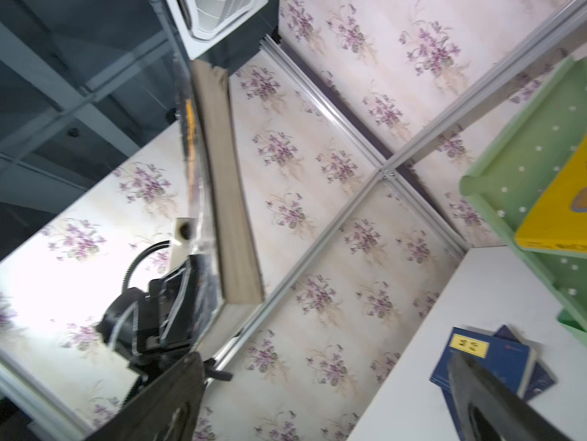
Which object has the greater depth, the surface at (325, 88) or the surface at (240, 365)?
Answer:
The surface at (325, 88)
From the camera, how far is the surface at (166, 171)?
Answer:
Roughly 789 millimetres
Is the surface at (504, 280) farther from the camera than the surface at (545, 357), or is it the other way around?
Answer:
The surface at (504, 280)
When you look at this picture and think about how far things are from the camera, which would you say is nearer, the surface at (221, 74) or the surface at (357, 26)?
Answer:
The surface at (221, 74)
Estimate, in the real 3D scene, the distance from the surface at (166, 171) to the surface at (221, 74).
Answer:
Roughly 629 millimetres
